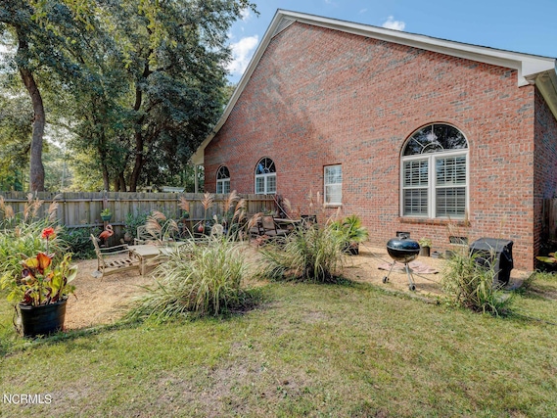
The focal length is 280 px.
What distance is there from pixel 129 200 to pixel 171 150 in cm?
867

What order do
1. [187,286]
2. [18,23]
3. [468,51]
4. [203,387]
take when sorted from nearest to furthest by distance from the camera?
1. [203,387]
2. [187,286]
3. [468,51]
4. [18,23]

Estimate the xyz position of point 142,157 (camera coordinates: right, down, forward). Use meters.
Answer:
(-8.38, -3.19, 16.90)

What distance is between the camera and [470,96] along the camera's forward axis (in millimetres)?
6587

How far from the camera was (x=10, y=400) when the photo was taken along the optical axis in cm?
203

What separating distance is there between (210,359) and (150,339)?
83 centimetres

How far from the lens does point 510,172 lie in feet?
19.8

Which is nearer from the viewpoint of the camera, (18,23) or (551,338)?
(551,338)

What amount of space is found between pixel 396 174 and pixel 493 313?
194 inches

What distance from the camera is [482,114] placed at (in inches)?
252

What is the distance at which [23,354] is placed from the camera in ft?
8.61

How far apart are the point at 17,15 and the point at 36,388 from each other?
497 inches

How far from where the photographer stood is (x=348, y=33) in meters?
9.15

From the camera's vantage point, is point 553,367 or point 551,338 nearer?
point 553,367

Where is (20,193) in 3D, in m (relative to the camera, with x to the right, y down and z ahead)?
(-6.45, -0.39, 6.83)

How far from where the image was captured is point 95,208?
8129 millimetres

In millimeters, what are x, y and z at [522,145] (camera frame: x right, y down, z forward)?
(5162, -1351, 5884)

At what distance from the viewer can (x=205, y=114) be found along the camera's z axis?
1503cm

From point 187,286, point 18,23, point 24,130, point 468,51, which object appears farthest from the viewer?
point 24,130

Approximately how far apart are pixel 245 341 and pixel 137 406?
1.16 meters

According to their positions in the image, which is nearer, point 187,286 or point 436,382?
point 436,382

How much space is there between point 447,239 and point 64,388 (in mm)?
7568

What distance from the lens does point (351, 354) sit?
2.66 m
